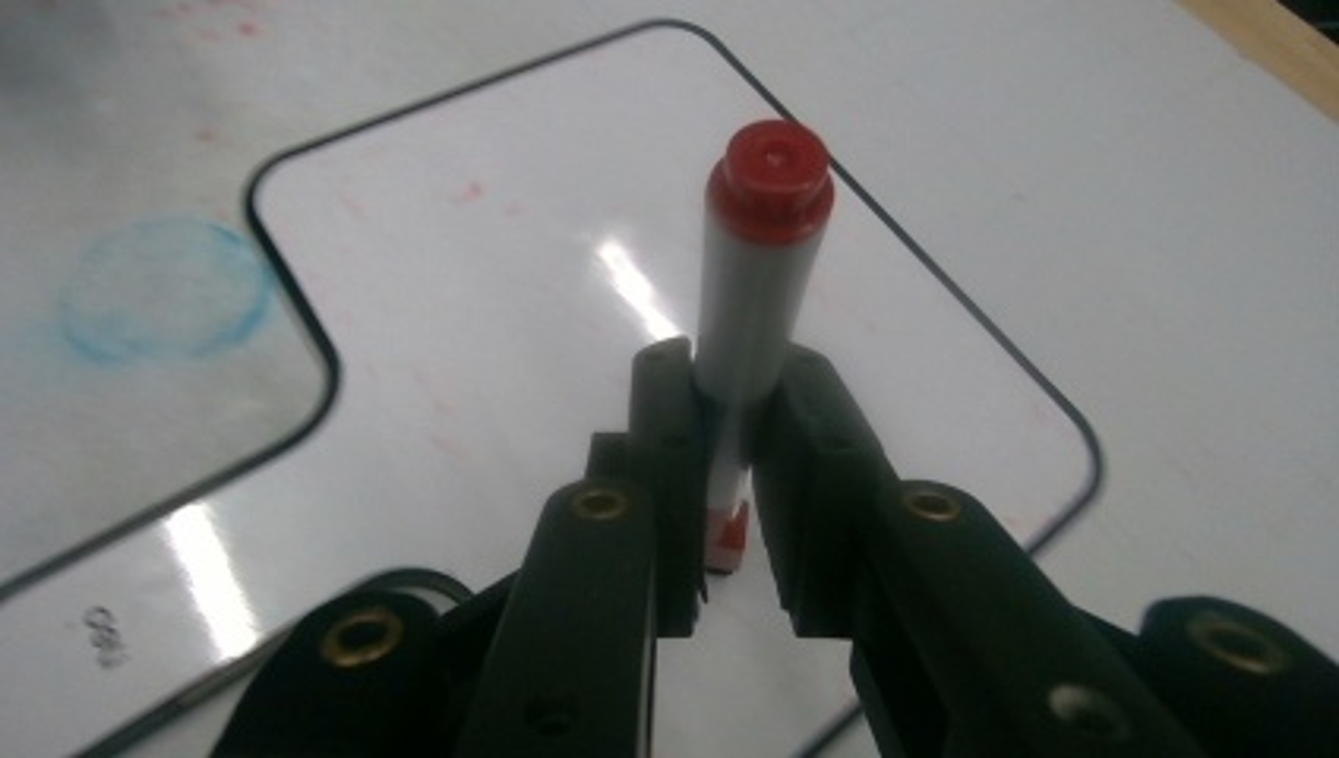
Tell me how wide the red cap near [768, 187] is. Measure in millimeters. Tell me briefly. Answer: It's about 12 millimetres across.
From where this photo was taken, how far away is the red cap near [768, 187] in millimeters? Tell me briefly. Answer: The depth is 65 millimetres.
